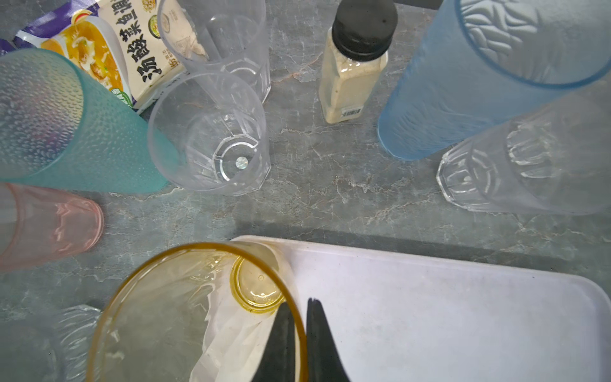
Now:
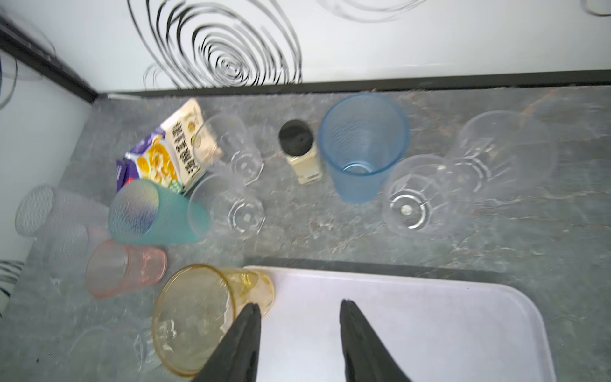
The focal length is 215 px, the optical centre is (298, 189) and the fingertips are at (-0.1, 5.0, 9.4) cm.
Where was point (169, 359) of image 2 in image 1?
out of view
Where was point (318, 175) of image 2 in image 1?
[358, 112]
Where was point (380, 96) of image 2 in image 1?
out of view
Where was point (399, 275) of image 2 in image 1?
[452, 258]
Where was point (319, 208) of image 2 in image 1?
[352, 161]
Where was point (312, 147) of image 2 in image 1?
[387, 50]
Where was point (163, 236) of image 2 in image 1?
[95, 177]
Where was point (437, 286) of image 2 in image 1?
[499, 273]
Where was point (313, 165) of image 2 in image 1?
[368, 89]
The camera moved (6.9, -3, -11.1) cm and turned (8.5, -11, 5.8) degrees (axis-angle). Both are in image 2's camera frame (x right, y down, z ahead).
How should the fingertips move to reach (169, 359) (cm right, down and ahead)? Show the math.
Same point in image 1: out of view, so can't triangulate
Depth by eye ≈ 18.6 cm
Right of the camera ≈ -11.2 cm
Down from the camera ≈ 13.9 cm
From the fingertips = (right, down, depth) − fingertips = (-11.2, 13.9, 18.6) − (-0.1, 5.0, 9.4) = (-11.1, 8.9, 9.2) cm
Between the fingers? no
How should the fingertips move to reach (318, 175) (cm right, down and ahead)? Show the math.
Same point in image 1: (358, 112)
Lens distortion: small
With the camera's turn undone = (358, 112) rotated by (-8.5, 11, -5.8) degrees = (395, 135)
Disparity in x = 395 − 318 = 77 px
Pixels from centre = 395 − 298 = 97 px
Depth = (focal length × move right − pixels from centre × move ahead) ÷ disparity = (215 × 6.9 − 97 × (-11.1)) ÷ 77 = (1483.5 − (-1076.7)) ÷ 77 = 2560.2 ÷ 77 = 33.2 cm
Right of the camera ≈ 3.0 cm
Down from the camera ≈ -2.0 cm
From the fingertips = (right, down, depth) − fingertips = (3.0, -2.0, 33.2) − (-0.1, 5.0, 9.4) = (3.1, -7.0, 23.8) cm
Between the fingers? no
